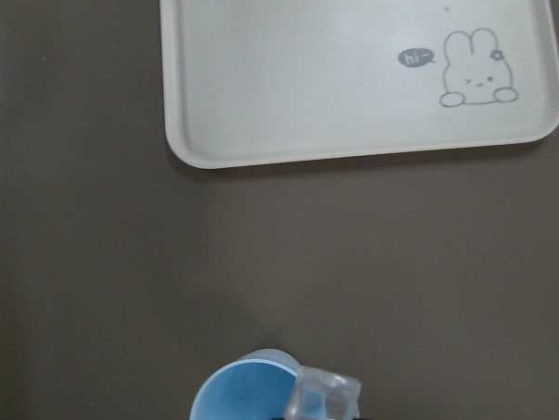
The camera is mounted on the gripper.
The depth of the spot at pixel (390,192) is three hundred thirty-one millimetres.
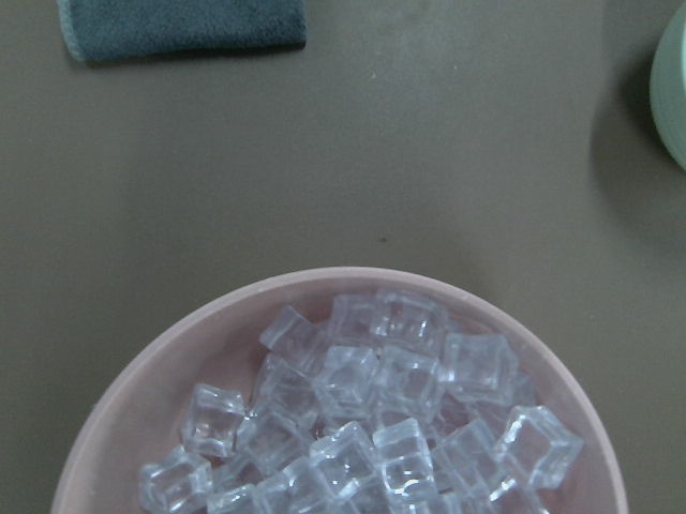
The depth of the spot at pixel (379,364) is two hundred five millimetres.
